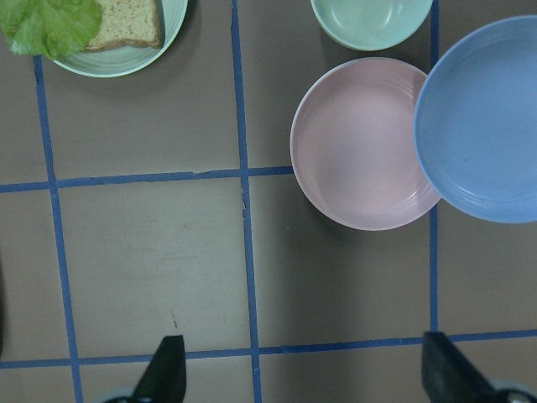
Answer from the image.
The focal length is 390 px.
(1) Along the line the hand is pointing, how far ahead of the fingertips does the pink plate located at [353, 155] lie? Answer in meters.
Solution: 0.34 m
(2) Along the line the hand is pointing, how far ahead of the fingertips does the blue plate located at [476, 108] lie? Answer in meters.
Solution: 0.23 m
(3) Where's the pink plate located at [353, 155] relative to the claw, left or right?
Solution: right
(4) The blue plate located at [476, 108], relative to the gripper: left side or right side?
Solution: right
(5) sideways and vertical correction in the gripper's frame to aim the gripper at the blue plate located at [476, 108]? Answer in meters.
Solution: right by 0.18 m; up by 0.12 m
